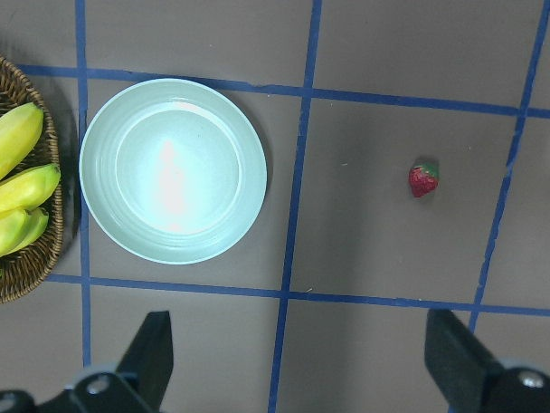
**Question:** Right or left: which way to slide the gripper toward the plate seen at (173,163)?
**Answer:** left

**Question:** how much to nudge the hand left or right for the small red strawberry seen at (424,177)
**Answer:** right: 0.150 meters

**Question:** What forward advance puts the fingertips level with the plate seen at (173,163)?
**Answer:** 0.314 meters

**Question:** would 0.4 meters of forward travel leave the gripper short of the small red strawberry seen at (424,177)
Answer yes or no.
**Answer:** no

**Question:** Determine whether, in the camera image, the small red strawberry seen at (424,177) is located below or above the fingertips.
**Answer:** above

